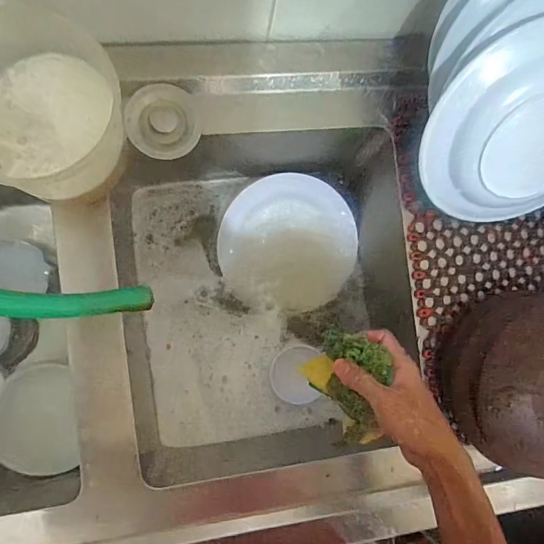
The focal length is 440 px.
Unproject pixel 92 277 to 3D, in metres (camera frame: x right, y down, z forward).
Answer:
(-0.203, 0.008, 0.506)

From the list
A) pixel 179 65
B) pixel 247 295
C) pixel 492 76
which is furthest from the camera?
pixel 247 295

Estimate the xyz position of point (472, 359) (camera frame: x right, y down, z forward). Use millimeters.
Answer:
(229, 101, 499)

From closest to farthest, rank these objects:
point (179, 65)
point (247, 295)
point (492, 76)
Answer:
point (492, 76) < point (179, 65) < point (247, 295)

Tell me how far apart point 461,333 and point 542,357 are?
9.2cm

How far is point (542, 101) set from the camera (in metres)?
0.445

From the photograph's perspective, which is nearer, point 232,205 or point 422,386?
point 422,386

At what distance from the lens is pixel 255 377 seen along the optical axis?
691 millimetres

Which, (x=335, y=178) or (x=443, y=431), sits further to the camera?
(x=335, y=178)

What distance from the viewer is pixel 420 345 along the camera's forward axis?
21.65 inches

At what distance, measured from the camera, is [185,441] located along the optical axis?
0.659 metres

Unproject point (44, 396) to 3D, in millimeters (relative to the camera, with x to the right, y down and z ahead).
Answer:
(-328, 180, 631)

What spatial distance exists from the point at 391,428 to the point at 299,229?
407 millimetres

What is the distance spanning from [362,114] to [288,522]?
1.663ft

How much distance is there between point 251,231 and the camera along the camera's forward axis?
2.363 ft

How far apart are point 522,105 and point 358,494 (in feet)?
1.515

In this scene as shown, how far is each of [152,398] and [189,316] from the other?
134 mm

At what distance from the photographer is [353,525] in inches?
19.38

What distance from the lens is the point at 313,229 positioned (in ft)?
2.392

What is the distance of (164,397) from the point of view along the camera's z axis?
659 millimetres

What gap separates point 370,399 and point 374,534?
8.76 inches

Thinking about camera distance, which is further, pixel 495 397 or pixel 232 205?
pixel 232 205

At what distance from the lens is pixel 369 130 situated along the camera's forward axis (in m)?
0.607
